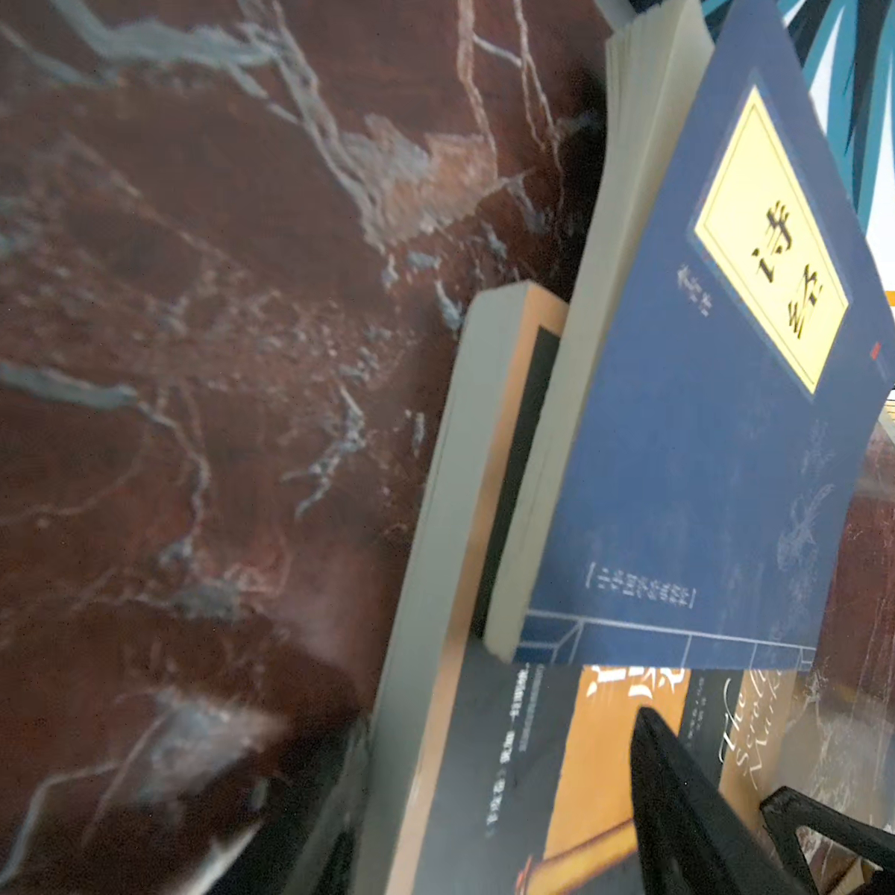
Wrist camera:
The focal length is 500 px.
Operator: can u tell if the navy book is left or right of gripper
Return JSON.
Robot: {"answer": "right"}
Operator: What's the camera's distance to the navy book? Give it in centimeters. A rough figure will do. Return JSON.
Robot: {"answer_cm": 13}
